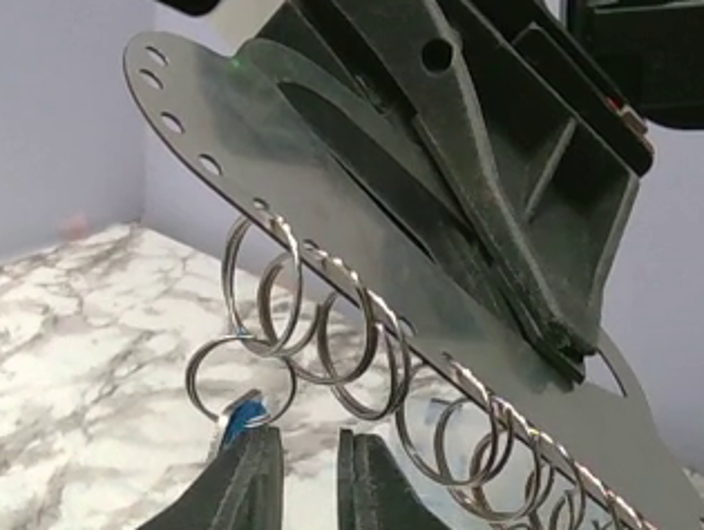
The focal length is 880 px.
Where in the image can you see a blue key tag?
(240, 417)

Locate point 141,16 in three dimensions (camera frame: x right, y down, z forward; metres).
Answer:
(-0.222, -0.259, 0.947)

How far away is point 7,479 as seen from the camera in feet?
1.93

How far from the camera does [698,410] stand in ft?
2.51

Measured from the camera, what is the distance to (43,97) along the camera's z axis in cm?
87.0

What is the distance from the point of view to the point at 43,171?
90.0cm

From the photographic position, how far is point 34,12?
827mm

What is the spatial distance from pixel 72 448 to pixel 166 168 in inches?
17.98

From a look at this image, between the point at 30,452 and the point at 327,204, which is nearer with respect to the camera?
the point at 327,204

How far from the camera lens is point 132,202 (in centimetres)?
102.9

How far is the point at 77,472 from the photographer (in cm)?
60.8

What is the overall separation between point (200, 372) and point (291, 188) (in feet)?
2.06

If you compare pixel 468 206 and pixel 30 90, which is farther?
pixel 30 90

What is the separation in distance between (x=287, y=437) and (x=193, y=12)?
48.3 cm

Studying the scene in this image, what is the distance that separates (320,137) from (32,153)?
2.528ft

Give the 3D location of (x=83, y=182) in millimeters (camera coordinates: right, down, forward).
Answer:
(-288, -87, 952)

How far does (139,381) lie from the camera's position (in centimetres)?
72.5

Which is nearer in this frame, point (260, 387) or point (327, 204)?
point (327, 204)
